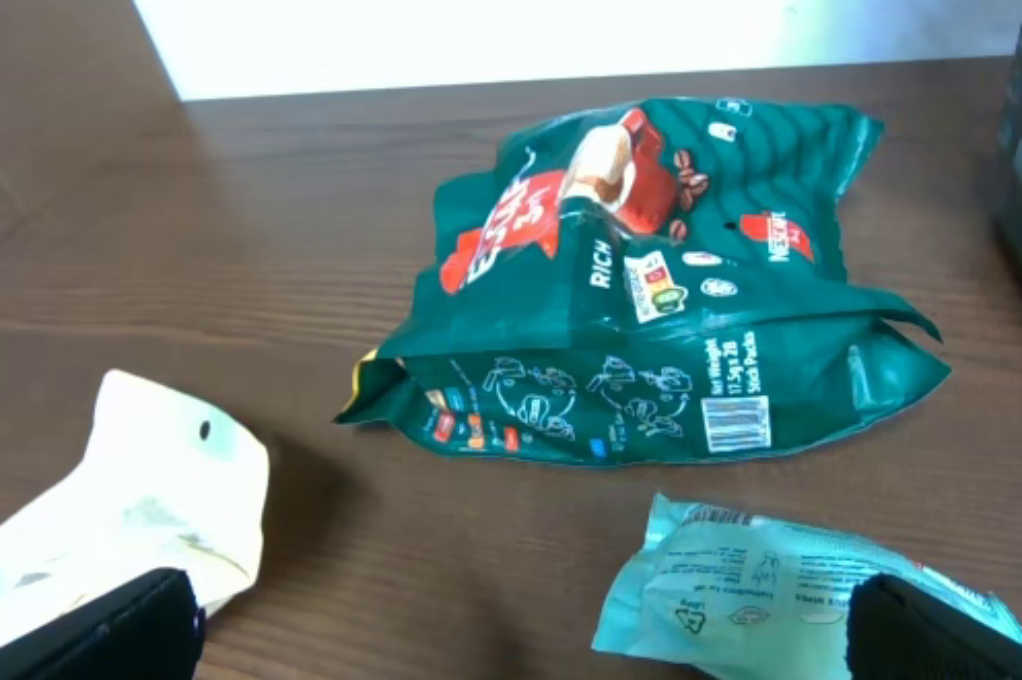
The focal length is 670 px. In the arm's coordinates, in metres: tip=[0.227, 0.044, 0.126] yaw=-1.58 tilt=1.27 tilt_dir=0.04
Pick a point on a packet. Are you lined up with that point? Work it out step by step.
Packet: at (643, 326)
Spot straight below the gripper: below the image
Error right in the image ≈ 0.035 m
Error up in the image ≈ 0.133 m
Image right, in the arm's axes = (cos(yaw), sin(yaw)) = (cos(-1.58), sin(-1.58)) = (-0.009, -1.000)
Image up, in the arm's axes = (-sin(yaw), cos(yaw)) = (1.000, -0.009)
Move = error right × image right + error up × image up = 0.035 × (-0.009, -1.000) + 0.133 × (1.000, -0.009) = (0.133, -0.036) m
New position = tip + move = (0.227, 0.044) + (0.133, -0.036) = (0.360, 0.008) m
Length of the move = √(0.133² + (-0.036)²) = 0.138 m
Lined up (within 0.02 m)? 0.138 ≥ 0.02, so no
